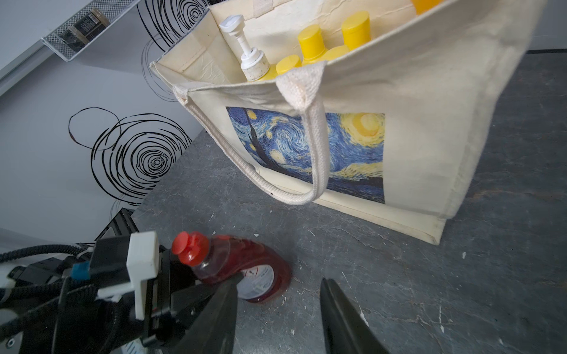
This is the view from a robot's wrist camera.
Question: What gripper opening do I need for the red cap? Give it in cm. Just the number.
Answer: 3

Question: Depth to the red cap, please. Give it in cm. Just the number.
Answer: 20

